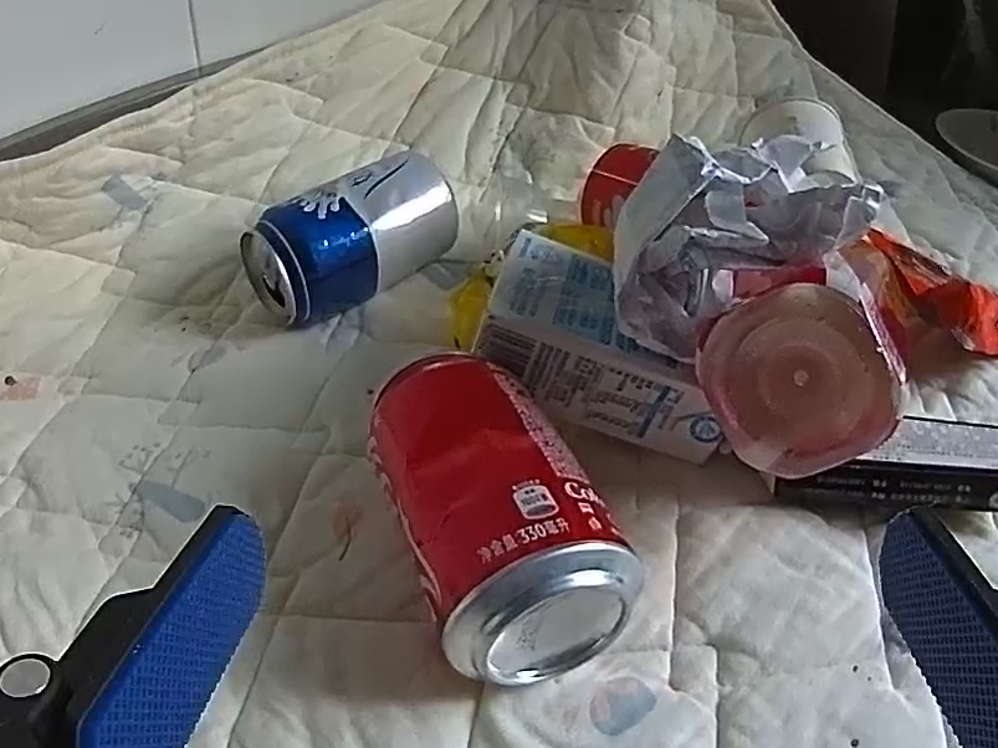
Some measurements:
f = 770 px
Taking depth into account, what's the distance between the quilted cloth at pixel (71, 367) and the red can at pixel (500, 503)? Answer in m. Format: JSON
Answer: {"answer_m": 0.285}
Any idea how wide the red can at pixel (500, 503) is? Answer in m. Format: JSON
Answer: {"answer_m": 0.057}
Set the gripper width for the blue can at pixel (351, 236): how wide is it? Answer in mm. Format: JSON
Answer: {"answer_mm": 64}
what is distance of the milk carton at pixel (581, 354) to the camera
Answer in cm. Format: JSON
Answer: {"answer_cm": 28.8}
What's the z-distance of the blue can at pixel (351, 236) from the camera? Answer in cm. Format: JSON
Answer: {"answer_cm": 37.3}
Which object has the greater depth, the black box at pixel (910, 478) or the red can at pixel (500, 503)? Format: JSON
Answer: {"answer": "black box"}
